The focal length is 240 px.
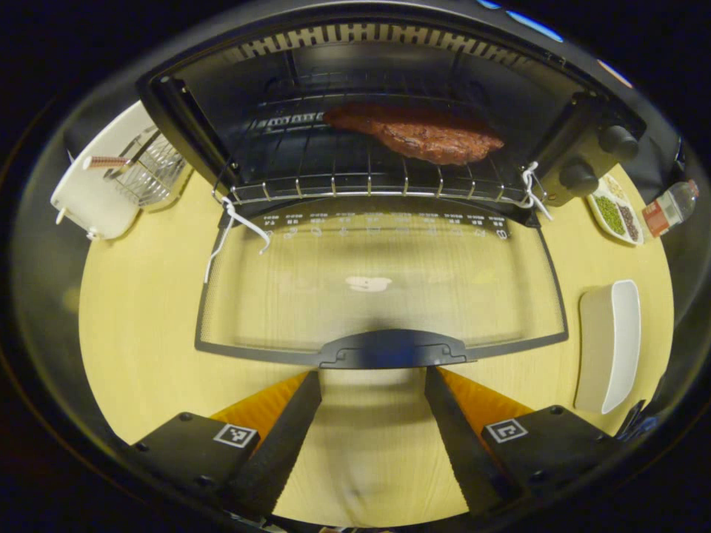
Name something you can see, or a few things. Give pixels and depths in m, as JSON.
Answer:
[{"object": "oven door", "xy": [380, 289], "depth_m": 0.178}]

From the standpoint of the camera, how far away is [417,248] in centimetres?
18.8

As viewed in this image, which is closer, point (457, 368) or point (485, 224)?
point (457, 368)

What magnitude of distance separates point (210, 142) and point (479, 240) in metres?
0.234

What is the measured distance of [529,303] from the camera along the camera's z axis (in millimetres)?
166

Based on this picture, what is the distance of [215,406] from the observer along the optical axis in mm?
152

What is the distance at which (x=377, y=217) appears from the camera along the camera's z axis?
20.0cm

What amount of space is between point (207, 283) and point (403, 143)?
0.207 meters

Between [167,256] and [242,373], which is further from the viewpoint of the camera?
[167,256]

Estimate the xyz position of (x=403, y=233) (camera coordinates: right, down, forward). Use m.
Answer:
(0.040, -0.031, 0.193)

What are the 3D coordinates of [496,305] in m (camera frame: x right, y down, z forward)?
(0.115, 0.036, 0.167)

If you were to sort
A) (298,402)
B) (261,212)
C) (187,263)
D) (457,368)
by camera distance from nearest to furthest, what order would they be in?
(298,402), (457,368), (261,212), (187,263)

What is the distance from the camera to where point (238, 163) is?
0.164 m

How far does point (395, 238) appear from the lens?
0.192m

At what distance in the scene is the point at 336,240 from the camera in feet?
0.638

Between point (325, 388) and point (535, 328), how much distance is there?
0.186 meters

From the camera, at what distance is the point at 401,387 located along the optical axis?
0.150m

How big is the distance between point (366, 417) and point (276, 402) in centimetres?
8.1
